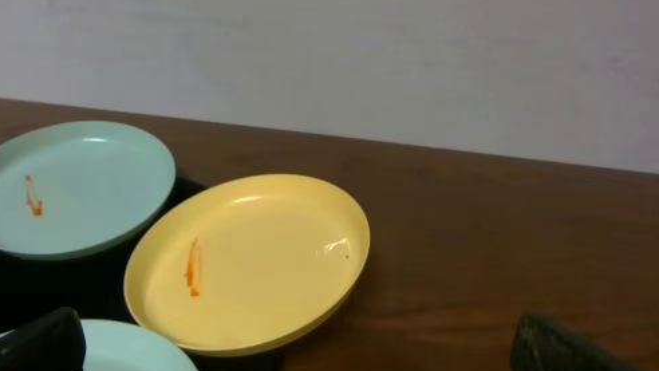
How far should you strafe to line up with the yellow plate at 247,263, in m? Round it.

Close to 0.04 meters left.

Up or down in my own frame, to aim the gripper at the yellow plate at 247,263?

The gripper should go down.

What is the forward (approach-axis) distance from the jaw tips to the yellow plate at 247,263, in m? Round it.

Roughly 0.22 meters.

